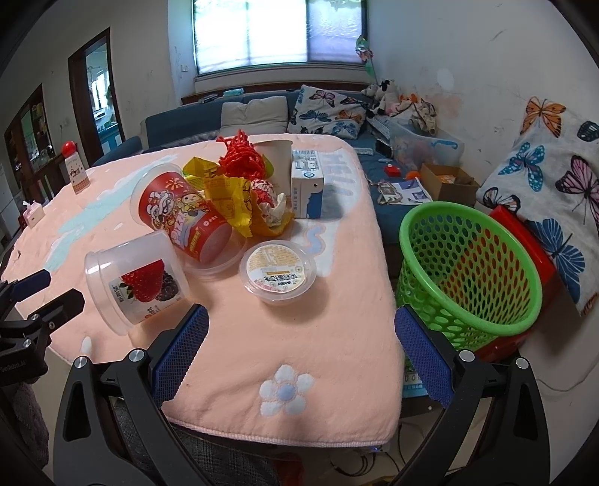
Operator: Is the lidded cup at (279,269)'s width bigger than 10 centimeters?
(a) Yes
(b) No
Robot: b
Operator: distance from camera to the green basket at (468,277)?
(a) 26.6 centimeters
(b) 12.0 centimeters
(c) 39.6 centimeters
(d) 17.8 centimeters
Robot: c
